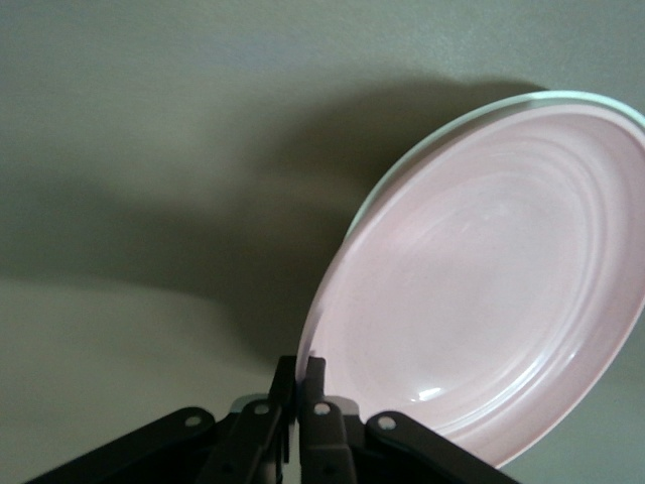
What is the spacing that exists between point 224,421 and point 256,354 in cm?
12.1

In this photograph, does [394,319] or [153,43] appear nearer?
[153,43]

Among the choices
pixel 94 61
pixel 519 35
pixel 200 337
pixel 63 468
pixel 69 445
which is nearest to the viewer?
pixel 63 468

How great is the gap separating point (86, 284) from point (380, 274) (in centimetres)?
14.9

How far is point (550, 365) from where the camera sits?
22.8cm

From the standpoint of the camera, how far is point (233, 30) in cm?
15.6

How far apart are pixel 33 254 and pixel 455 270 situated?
0.20 m

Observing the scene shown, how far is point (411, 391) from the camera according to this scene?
20.9 centimetres

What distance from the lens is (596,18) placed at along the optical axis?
178mm

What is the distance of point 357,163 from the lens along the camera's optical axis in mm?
192

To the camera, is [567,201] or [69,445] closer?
[567,201]

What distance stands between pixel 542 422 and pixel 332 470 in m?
0.20

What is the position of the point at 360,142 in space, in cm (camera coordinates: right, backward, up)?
(1.7, -18.7, 5.0)

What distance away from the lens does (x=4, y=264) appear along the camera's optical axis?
185 mm

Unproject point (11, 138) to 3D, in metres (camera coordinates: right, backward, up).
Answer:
(-0.130, -0.160, 0.045)

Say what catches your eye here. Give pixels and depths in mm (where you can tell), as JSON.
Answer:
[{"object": "beige plate", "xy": [484, 112]}, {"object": "pink plate", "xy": [494, 273], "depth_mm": 199}]

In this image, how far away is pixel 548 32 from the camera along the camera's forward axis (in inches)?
6.98

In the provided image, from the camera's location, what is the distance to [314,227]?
0.20 metres
